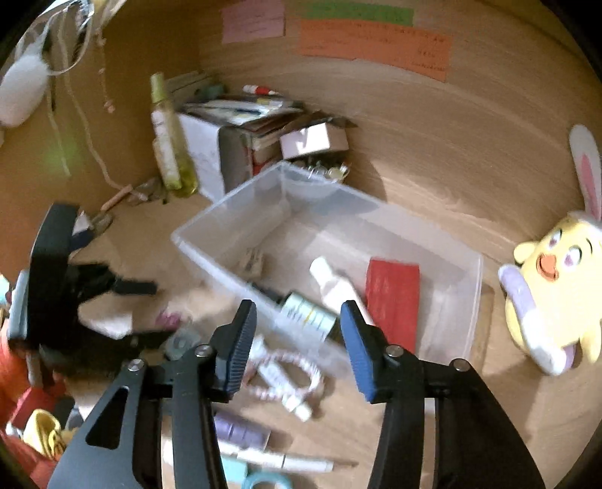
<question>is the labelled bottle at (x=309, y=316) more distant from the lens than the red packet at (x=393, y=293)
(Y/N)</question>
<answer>N</answer>
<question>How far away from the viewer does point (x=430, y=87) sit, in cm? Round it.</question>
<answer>20</answer>
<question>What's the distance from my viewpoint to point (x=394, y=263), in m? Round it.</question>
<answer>0.23</answer>
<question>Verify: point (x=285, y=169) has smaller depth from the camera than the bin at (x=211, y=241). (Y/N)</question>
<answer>N</answer>
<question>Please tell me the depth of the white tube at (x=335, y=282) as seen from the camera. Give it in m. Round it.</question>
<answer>0.22</answer>
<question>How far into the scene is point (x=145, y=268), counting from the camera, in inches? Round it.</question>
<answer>10</answer>
